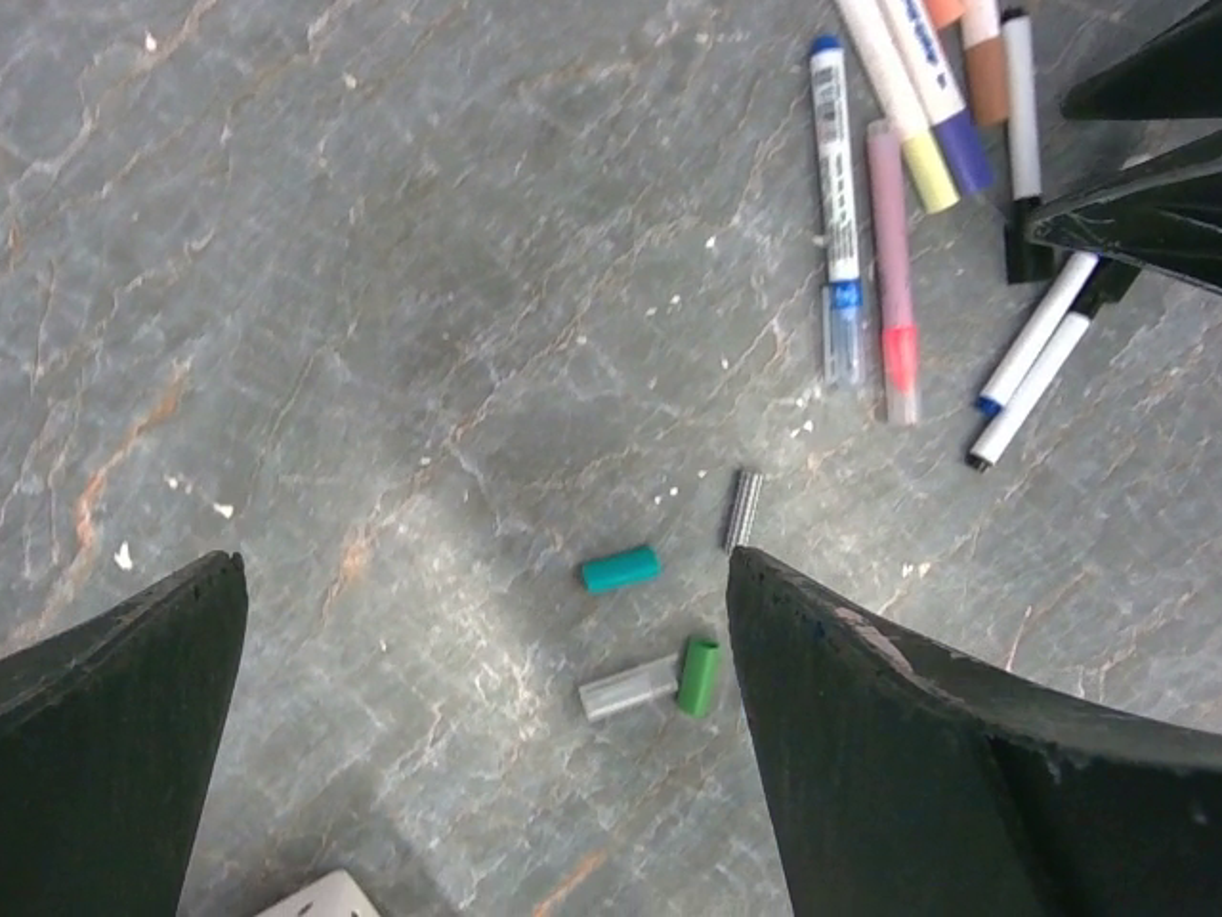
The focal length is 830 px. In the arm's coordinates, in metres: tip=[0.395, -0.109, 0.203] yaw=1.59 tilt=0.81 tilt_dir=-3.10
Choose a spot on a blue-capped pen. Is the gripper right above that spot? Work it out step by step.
Blue-capped pen: pixel (842, 291)
Going straight down, the gripper lands at: (501, 472)
Gap right in the picture ~ 0.134 m
Gap up in the picture ~ 0.070 m
Picture right, in the arm's axes = (cos(yaw), sin(yaw)) = (cos(1.59), sin(1.59)) = (-0.019, 1.000)
Picture up, in the arm's axes = (-sin(yaw), cos(yaw)) = (-1.000, -0.019)
Move = gap right * picture right + gap up * picture up = 0.134 * (-0.019, 1.000) + 0.070 * (-1.000, -0.019) = (-0.073, 0.133) m
New position = tip + move = (0.395, -0.109) + (-0.073, 0.133) = (0.322, 0.024) m
Distance to move = sqrt((-0.073)**2 + 0.133**2) = 0.152 m
Lined up (within 0.02 m)? 0.152 >= 0.02, so no
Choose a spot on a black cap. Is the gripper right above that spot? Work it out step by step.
Black cap: pixel (1030, 258)
Going straight down, the gripper lands at: (501, 472)
Gap right in the picture ~ 0.208 m
Gap up in the picture ~ 0.082 m
Picture right, in the arm's axes = (cos(yaw), sin(yaw)) = (cos(1.59), sin(1.59)) = (-0.019, 1.000)
Picture up, in the arm's axes = (-sin(yaw), cos(yaw)) = (-1.000, -0.019)
Move = gap right * picture right + gap up * picture up = 0.208 * (-0.019, 1.000) + 0.082 * (-1.000, -0.019) = (-0.086, 0.206) m
New position = tip + move = (0.395, -0.109) + (-0.086, 0.206) = (0.309, 0.097) m
Distance to move = sqrt((-0.086)**2 + 0.206**2) = 0.223 m
Lined up (within 0.02 m)? 0.223 >= 0.02, so no
